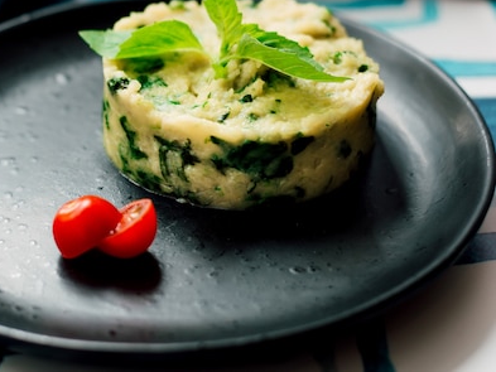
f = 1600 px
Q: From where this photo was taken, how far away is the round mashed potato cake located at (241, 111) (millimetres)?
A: I'd say 516 millimetres.
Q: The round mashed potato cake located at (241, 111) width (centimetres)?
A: About 8.9 centimetres, judging by the image.
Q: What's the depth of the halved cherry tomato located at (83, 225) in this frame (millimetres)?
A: Roughly 490 millimetres.
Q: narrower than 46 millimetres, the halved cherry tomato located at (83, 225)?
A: yes
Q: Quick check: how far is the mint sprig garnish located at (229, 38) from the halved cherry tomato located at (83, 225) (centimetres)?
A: I get 8.2 centimetres.
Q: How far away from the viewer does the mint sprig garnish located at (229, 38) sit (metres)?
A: 0.528 metres from the camera.
